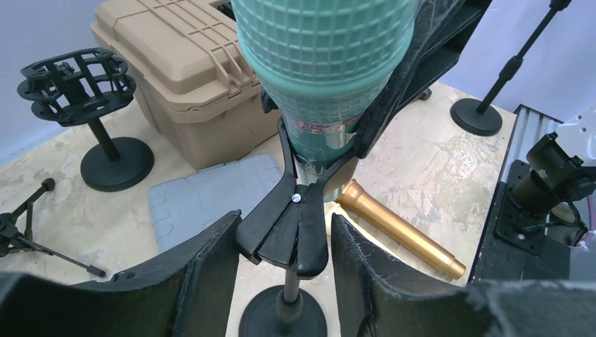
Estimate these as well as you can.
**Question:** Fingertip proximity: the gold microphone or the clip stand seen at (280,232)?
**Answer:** The clip stand.

